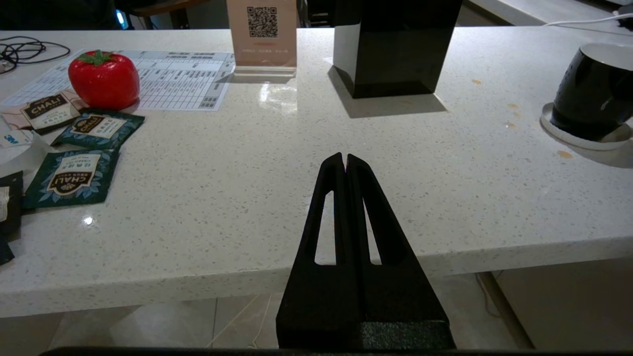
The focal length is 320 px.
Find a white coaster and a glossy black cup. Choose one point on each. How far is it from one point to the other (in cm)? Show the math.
White coaster: at (616, 139), depth ≈ 41.0 cm
Glossy black cup: at (594, 95), depth ≈ 37.5 cm
Gap in the image plane ≈ 7.6 cm
Depth gap = 41.0 - 37.5 = 3.5 cm
Total distance = √(gap in the image plane² + depth gap²) = √(7.6² + 3.5²) = 8.4 cm
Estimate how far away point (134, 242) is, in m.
0.29
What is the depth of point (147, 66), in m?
0.56
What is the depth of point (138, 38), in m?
0.66
